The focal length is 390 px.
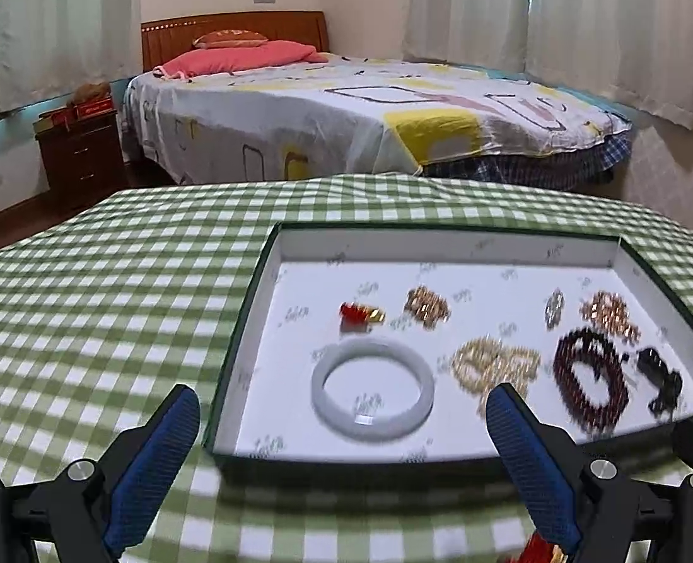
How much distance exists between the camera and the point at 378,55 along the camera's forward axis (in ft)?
7.336

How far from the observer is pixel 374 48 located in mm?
2231

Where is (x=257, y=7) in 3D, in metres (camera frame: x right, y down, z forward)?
(-0.601, -1.872, 2.121)

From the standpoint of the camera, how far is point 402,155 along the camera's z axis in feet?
1.772

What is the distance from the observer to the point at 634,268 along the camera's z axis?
286 millimetres

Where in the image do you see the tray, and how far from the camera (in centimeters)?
(243, 332), 21.4 centimeters

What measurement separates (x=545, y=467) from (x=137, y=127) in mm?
2166

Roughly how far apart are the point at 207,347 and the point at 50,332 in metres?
0.146

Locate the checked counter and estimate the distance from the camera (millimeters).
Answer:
[47,332], 244 millimeters

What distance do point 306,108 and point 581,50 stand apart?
1396 millimetres

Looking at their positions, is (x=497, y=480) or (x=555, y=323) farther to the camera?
(x=555, y=323)

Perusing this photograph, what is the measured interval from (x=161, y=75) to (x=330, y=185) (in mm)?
1862

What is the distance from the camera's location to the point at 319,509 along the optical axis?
156mm

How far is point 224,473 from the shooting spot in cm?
15.9

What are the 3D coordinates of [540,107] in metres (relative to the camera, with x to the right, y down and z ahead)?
(0.612, -0.549, 1.028)

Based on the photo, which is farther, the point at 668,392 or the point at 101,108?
the point at 101,108

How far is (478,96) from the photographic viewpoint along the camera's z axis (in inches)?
36.18

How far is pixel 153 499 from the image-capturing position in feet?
0.242

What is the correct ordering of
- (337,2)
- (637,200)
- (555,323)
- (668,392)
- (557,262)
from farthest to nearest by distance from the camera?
(337,2) → (637,200) → (557,262) → (555,323) → (668,392)
